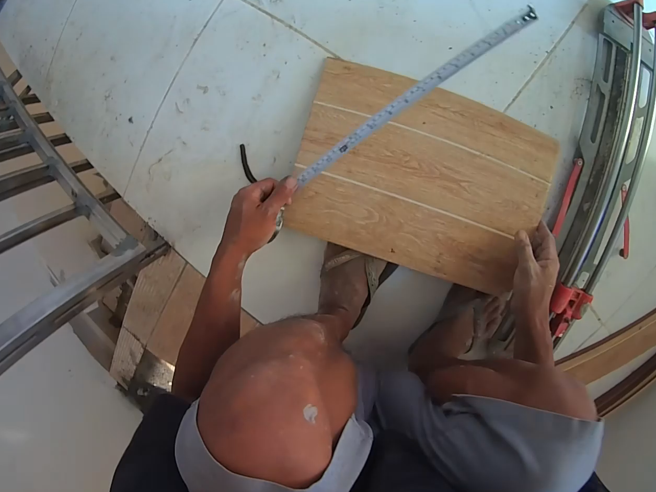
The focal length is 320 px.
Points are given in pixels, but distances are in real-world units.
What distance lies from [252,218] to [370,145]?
0.665 feet

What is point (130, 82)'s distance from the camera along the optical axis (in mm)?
534

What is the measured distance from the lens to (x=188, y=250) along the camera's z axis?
2.135ft

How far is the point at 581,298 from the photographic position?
0.41 meters

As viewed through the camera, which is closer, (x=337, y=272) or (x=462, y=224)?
(x=462, y=224)

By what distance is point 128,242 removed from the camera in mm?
538

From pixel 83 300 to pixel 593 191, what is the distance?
2.897 feet

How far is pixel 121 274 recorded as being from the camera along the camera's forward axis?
51.9 centimetres

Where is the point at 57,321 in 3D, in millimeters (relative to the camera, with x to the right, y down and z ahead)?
(-422, 125, 360)

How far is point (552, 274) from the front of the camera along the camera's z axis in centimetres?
37.5

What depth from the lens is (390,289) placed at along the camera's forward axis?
0.62m

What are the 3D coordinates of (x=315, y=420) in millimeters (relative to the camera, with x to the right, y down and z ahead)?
(-7, 107, 176)

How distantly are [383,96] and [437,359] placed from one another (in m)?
0.45

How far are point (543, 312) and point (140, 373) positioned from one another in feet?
3.88

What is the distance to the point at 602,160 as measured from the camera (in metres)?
0.38

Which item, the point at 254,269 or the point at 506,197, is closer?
the point at 506,197

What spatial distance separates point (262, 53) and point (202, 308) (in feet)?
1.37

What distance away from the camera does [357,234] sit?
0.49 metres

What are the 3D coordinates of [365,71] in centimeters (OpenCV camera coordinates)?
(5.8, -26.5, 43.7)

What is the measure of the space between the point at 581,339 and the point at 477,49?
0.65 meters
